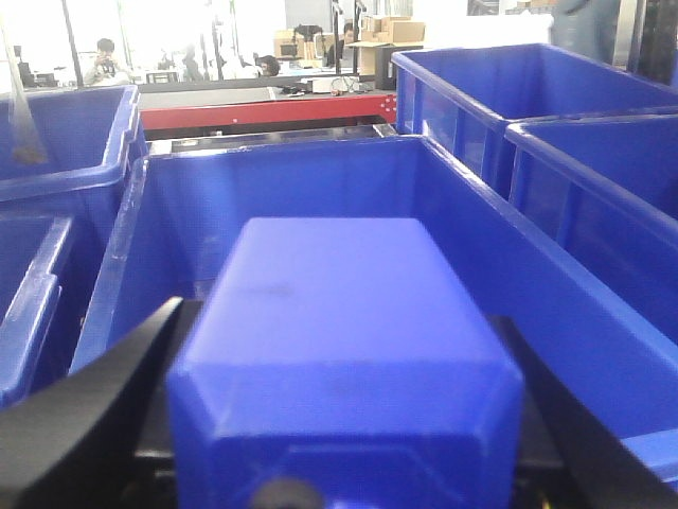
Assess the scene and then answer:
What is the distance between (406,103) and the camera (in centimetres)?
107.6

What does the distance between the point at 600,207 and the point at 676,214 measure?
14.25 inches

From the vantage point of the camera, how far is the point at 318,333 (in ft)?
0.248

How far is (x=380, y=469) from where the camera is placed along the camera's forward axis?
0.063 metres

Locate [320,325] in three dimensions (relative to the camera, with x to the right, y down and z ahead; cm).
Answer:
(-0.1, 1.4, 7.8)

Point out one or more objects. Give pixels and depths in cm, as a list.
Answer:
- big blue bin (159,202): 61.6 cm

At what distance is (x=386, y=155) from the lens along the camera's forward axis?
0.658 m

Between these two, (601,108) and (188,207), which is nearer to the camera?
(188,207)

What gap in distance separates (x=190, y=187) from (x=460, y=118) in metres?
0.430

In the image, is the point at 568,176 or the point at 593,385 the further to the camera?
the point at 568,176

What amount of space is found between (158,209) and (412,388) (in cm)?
58.5

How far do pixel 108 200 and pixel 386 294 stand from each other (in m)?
0.488

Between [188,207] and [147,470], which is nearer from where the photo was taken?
[147,470]

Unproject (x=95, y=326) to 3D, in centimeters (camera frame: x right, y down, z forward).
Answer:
(-14.8, 6.1, 34.0)

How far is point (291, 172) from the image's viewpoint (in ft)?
2.109

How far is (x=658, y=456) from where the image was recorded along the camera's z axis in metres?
0.248

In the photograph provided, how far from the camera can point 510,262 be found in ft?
1.544

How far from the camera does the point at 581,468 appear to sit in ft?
0.230
